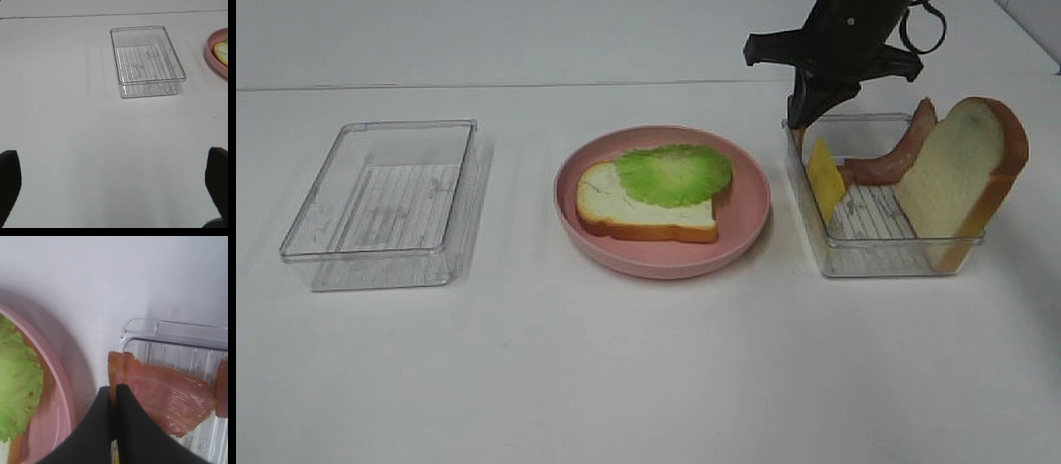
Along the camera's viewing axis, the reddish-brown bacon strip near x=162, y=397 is 0.206 m out.
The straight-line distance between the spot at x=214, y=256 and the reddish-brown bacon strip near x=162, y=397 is 0.105 m.
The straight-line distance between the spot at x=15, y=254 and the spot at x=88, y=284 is 0.062 m.
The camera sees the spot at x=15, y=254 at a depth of 0.221 m.
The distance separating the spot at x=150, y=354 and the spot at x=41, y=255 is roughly 0.110 m.
